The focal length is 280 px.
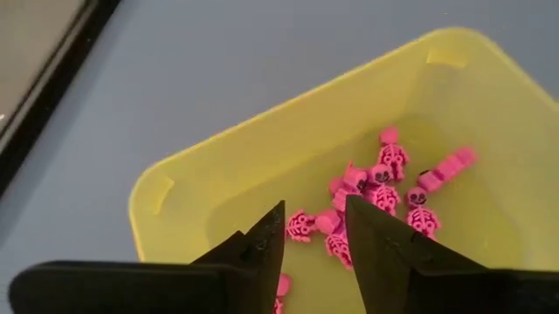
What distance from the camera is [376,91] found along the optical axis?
0.16 m

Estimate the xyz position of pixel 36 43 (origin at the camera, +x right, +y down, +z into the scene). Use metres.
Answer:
(-0.246, -0.117, 0.280)

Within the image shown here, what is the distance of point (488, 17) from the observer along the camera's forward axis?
21.3cm

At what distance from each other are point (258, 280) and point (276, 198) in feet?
0.42

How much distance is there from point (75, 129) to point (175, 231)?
6.44 inches

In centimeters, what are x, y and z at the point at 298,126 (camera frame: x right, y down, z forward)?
(0.9, -1.8, 15.5)

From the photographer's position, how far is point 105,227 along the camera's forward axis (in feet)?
0.66

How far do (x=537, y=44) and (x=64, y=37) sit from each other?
1.292ft

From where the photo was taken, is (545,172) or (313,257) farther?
(313,257)

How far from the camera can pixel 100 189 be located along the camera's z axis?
215 millimetres

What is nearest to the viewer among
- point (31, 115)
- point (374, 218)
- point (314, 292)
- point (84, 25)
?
point (374, 218)

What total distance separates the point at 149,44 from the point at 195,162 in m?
0.18

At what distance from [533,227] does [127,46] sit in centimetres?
33.8

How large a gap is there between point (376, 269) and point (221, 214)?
130mm

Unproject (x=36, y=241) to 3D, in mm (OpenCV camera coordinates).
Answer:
(-182, 60, 207)

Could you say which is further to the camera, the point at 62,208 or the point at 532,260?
the point at 62,208

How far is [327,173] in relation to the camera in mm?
185

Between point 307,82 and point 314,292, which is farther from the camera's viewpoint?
point 307,82

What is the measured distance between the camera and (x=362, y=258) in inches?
3.36

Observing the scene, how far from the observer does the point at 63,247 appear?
0.661ft

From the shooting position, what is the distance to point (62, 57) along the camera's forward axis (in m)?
0.26

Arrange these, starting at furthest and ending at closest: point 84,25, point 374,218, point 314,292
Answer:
1. point 84,25
2. point 314,292
3. point 374,218

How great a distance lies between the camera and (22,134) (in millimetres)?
236
